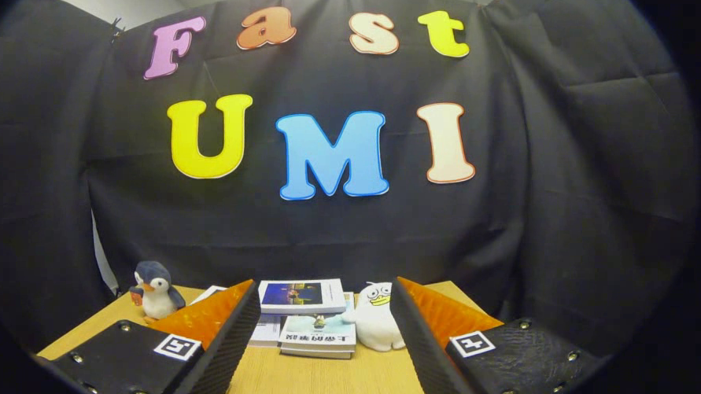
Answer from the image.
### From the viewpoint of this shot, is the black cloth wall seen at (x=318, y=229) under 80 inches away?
Yes

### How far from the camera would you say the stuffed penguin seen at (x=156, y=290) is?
I'd estimate 18.9 inches.

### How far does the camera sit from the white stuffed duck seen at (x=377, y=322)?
19.9 inches or so.

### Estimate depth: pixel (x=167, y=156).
The depth is 30.4 inches.

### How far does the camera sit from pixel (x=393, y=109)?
Its depth is about 32.6 inches.

